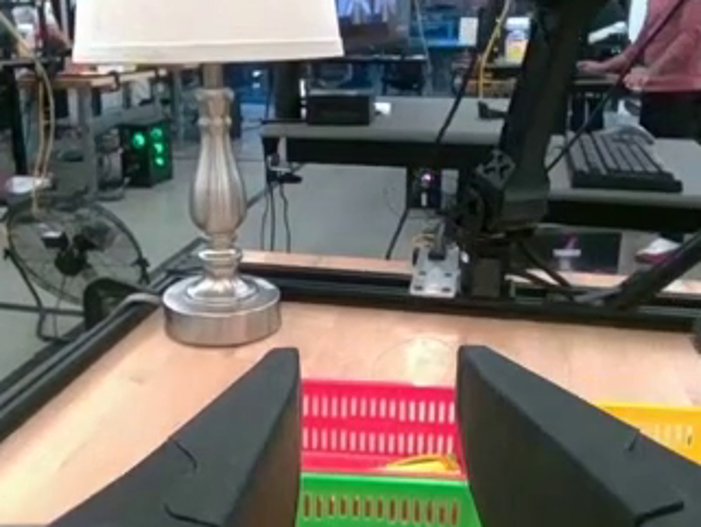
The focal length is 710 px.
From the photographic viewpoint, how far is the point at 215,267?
0.85m

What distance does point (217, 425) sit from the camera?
0.08 meters

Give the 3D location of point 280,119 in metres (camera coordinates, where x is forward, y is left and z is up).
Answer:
(1.604, 0.162, 0.329)

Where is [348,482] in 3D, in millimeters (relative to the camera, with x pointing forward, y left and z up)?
(410, 2, -126)

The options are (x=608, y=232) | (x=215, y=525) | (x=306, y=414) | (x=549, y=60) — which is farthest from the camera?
(x=608, y=232)

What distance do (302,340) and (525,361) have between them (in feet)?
0.82

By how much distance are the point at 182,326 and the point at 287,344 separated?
0.12 meters

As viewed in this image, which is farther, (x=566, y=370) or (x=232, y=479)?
(x=566, y=370)

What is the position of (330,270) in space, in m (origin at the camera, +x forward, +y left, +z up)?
(1.015, 0.030, -0.009)

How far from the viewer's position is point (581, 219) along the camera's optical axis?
1362 millimetres

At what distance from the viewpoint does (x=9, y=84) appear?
4.29m

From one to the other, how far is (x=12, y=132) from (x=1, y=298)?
162.2 cm

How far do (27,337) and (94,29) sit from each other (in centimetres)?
244.3

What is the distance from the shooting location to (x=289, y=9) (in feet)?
2.22

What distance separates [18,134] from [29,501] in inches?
170.61

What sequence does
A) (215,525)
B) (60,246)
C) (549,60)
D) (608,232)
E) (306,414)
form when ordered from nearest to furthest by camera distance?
1. (215,525)
2. (306,414)
3. (549,60)
4. (608,232)
5. (60,246)

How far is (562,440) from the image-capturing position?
0.246ft

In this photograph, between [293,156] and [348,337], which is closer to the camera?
[348,337]

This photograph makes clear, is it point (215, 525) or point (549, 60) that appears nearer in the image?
point (215, 525)

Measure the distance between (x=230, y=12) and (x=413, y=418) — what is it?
16.02 inches

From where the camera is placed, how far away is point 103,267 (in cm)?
317.6

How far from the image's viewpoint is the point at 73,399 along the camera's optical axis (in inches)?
26.11

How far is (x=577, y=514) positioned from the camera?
70 millimetres
